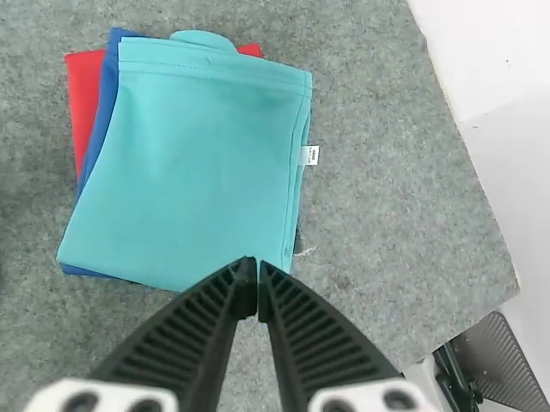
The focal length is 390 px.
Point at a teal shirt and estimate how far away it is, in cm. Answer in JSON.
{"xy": [192, 190], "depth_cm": 25.2}
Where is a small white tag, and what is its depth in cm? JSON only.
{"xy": [308, 152], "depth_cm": 26.6}
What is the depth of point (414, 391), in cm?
7.6
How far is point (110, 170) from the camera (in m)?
0.252
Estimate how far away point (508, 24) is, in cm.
35.4
